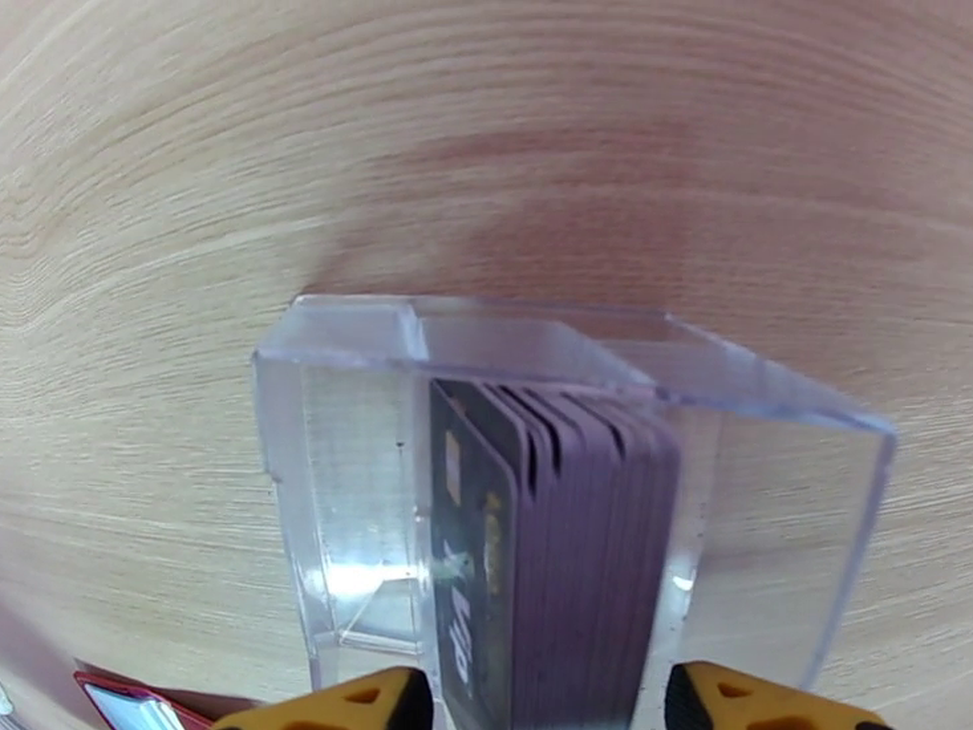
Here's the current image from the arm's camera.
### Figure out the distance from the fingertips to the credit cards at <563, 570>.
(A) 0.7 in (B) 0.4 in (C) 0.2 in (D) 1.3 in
(D)

